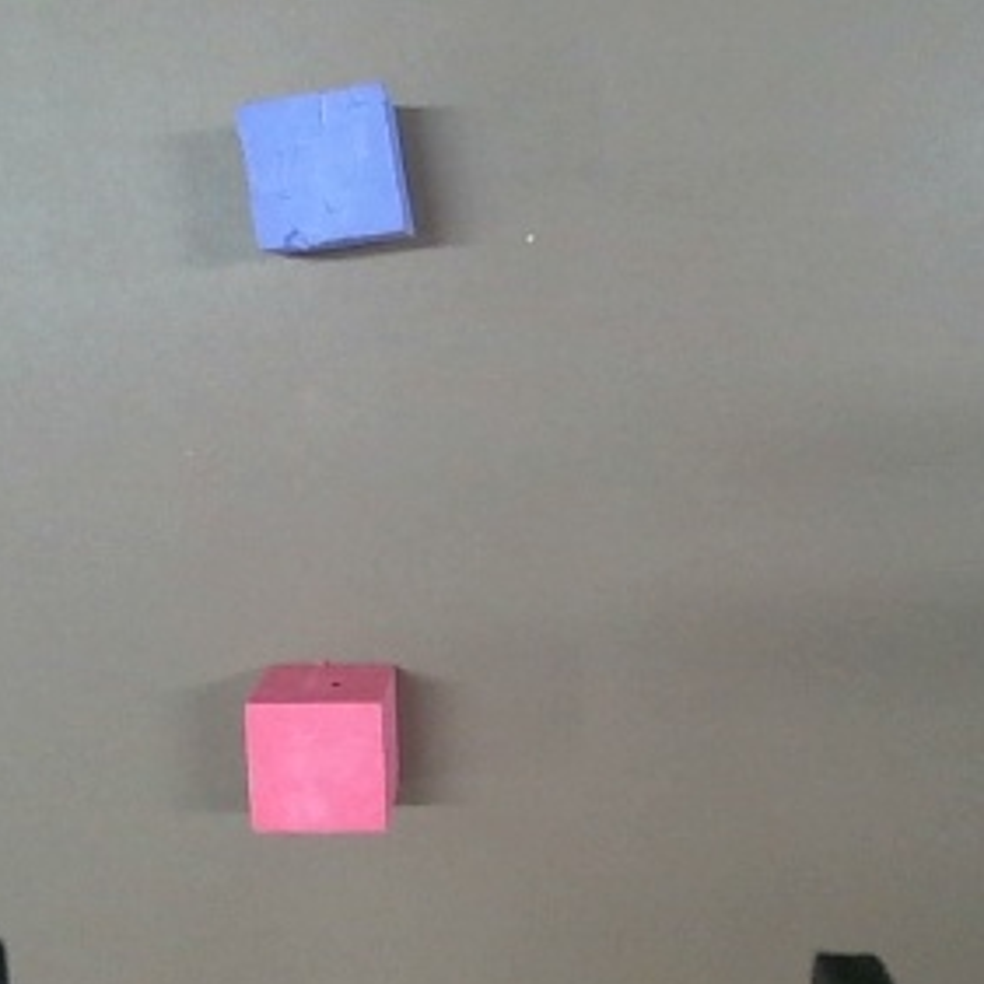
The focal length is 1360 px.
Along the viewing direction, how far away is the purple-blue cube at (x=320, y=176) (centimetres)? -> 54.6
narrower than 3 centimeters, the purple-blue cube at (x=320, y=176)? -> Nope
How wide is the pinkish-red cube at (x=320, y=751) where the fingers would close on it (centimetres)? -> 6.9
